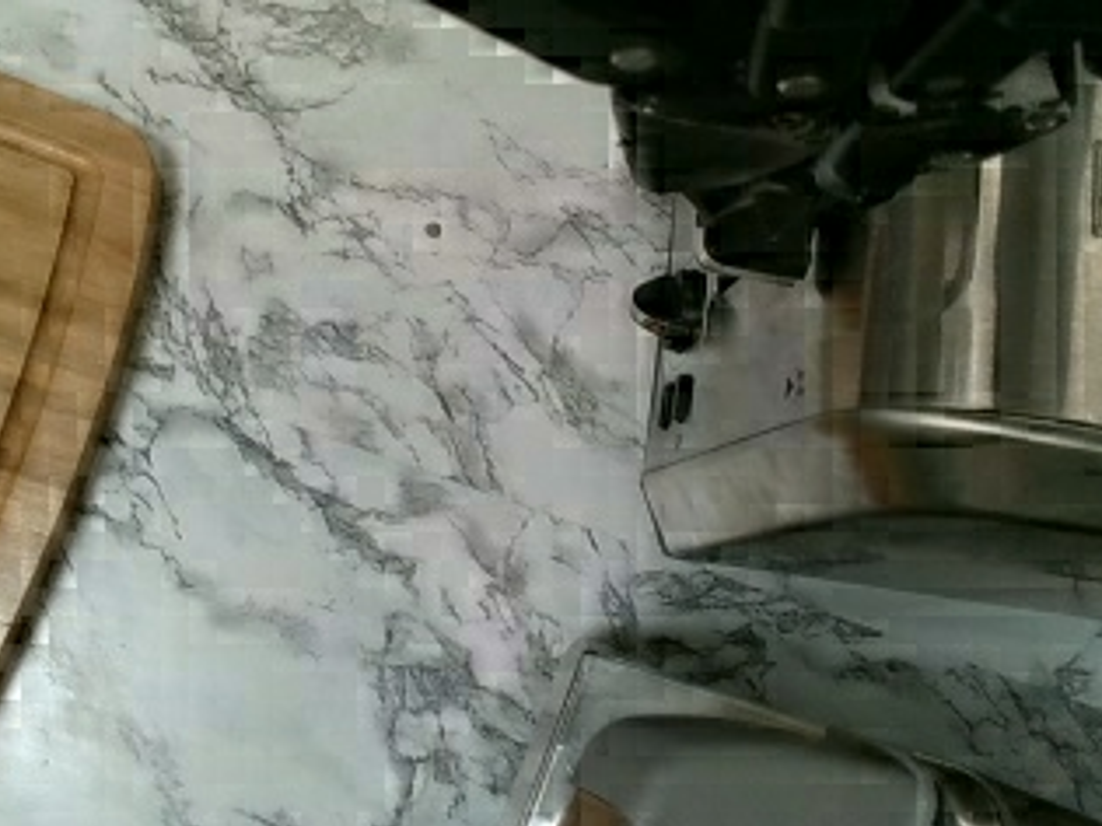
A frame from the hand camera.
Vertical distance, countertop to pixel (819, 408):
15.3 cm.
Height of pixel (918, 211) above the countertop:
17.4 cm.
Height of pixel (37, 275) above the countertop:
1.8 cm.
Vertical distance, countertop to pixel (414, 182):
0.0 cm.
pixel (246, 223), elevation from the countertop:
0.0 cm.
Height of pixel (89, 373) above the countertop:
1.9 cm.
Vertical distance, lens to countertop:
38.7 cm.
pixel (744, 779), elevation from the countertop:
22.1 cm.
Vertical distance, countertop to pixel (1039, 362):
18.3 cm.
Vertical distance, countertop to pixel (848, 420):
16.0 cm.
